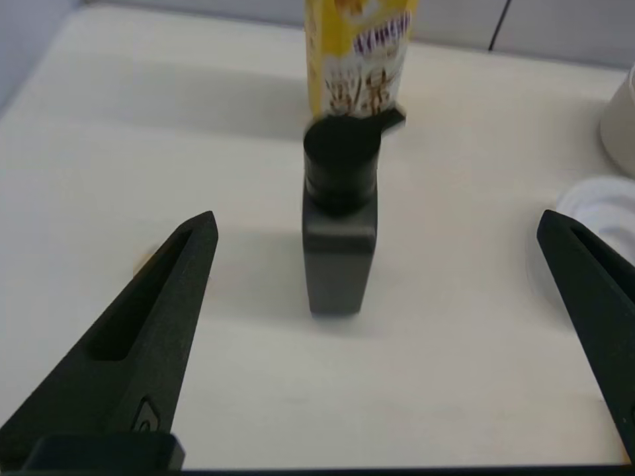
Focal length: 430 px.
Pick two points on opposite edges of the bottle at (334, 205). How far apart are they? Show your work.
Real size: about 3.7 cm
Opposite edges: (303, 198), (377, 215)
Size in the image = sqrt((377 - 303)^2 + (215 - 198)^2) = 76 px
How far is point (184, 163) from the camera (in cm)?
34.3
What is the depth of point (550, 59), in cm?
41.9
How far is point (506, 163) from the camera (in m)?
0.36
